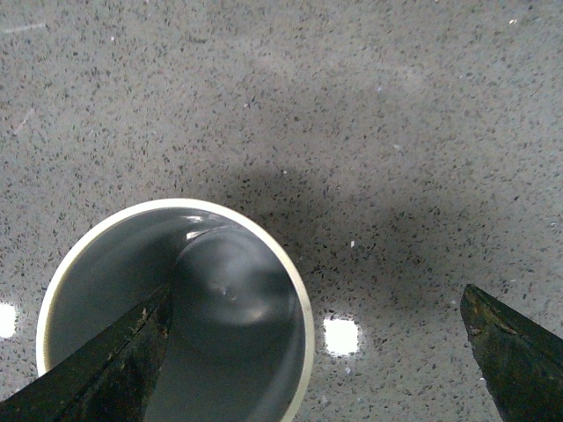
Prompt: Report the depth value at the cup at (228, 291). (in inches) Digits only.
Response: 7.5

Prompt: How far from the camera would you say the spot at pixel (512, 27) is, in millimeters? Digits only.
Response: 203

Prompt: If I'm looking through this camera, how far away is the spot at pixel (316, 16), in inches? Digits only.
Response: 8.2

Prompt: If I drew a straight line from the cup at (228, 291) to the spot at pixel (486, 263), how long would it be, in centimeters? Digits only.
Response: 14.3

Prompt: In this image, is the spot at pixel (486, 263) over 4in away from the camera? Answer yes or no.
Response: yes

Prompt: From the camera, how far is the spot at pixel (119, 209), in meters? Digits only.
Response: 0.200

